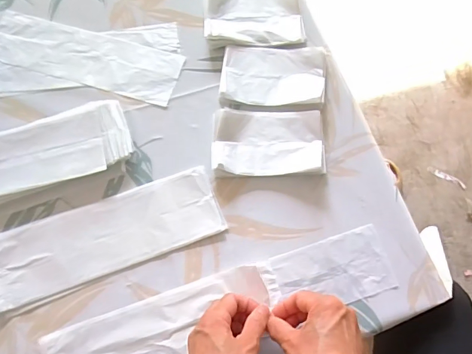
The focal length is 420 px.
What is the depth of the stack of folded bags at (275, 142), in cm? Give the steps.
Opposite edges: (211, 143), (323, 143)
Actual span ≈ 13.4 cm
Apparent span = 323 − 211 = 112 px
Depth = focal length × actual span / apparent span = 420 × 13.4 / 112 = 50.2 cm
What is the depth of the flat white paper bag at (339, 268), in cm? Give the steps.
Opposite edges: (269, 294), (386, 255)
Actual span ≈ 13.5 cm
Apparent span = √((386 − 269)² + (294 − 255)²) = 123 px
Depth = focal length × actual span / apparent span = 420 × 13.5 / 123 = 46.1 cm
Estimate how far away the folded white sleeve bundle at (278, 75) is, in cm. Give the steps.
Opposite edges: (220, 79), (325, 79)
Actual span ≈ 13.2 cm
Apparent span = 325 − 220 = 105 px
Depth = focal length × actual span / apparent span = 420 × 13.2 / 105 = 52.8 cm
